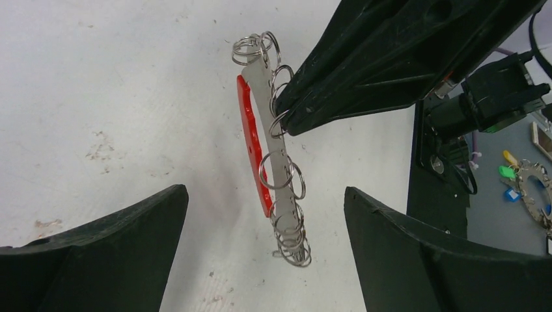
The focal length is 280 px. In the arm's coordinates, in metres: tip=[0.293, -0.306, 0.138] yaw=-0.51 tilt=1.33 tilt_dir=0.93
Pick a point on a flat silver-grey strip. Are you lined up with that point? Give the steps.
Flat silver-grey strip: pixel (278, 153)
Spot straight below the gripper: (203, 228)
Gap right in the image ≈ 0.005 m
Gap up in the image ≈ 0.021 m
Image right, in the arm's axes = (cos(yaw), sin(yaw)) = (cos(-0.51), sin(-0.51)) = (0.873, -0.488)
Image up, in the arm's axes = (-sin(yaw), cos(yaw)) = (0.488, 0.873)
Move = gap right × image right + gap up × image up = 0.005 × (0.873, -0.488) + 0.021 × (0.488, 0.873) = (0.015, 0.016) m
New position = tip + move = (0.293, -0.306) + (0.015, 0.016) = (0.308, -0.290) m
Distance to move = √(0.015² + 0.016²) = 0.022 m
Lined up (within 0.02 m)? 0.022 ≥ 0.02, so no
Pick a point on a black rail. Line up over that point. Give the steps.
Black rail: pixel (429, 149)
Spot straight below the gripper: (203, 228)
Gap right in the image ≈ 0.343 m
Gap up in the image ≈ 0.152 m
Image right, in the arm's axes = (cos(yaw), sin(yaw)) = (cos(-0.51), sin(-0.51)) = (0.873, -0.488)
Image up, in the arm's axes = (-sin(yaw), cos(yaw)) = (0.488, 0.873)
Move = gap right × image right + gap up × image up = 0.343 × (0.873, -0.488) + 0.152 × (0.488, 0.873) = (0.374, -0.035) m
New position = tip + move = (0.293, -0.306) + (0.374, -0.035) = (0.667, -0.341) m
Distance to move = √(0.374² + (-0.035)²) = 0.376 m
Lined up to begin with (within 0.02 m)? 0.376 ≥ 0.02, so no
